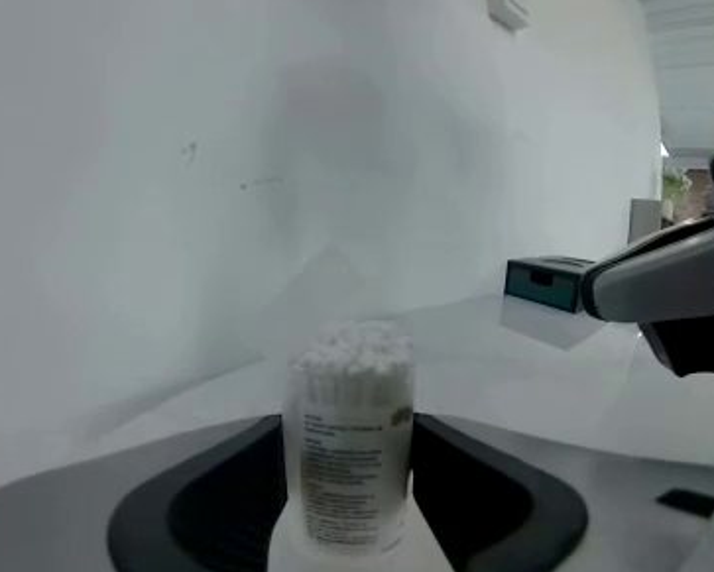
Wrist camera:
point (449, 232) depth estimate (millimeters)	461
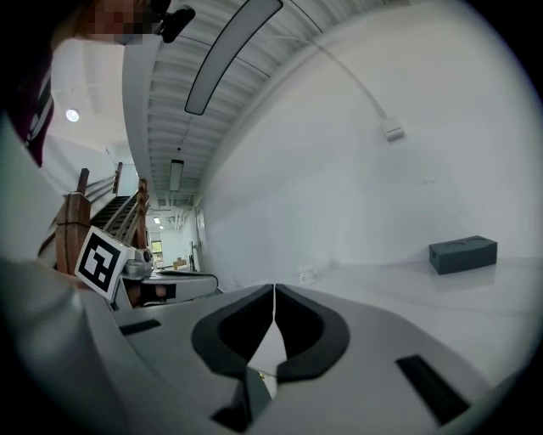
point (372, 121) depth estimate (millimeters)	447
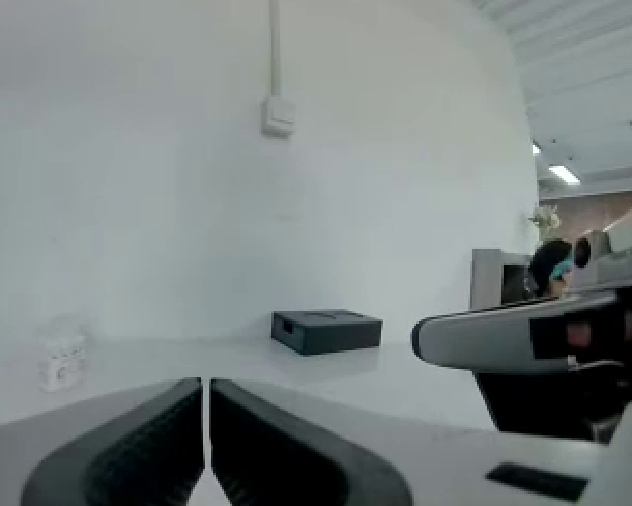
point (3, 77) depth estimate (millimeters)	393
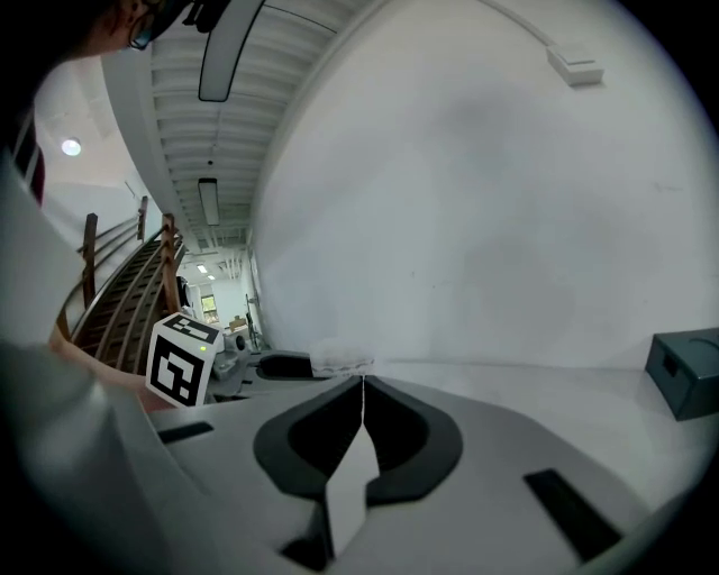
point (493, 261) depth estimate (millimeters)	287
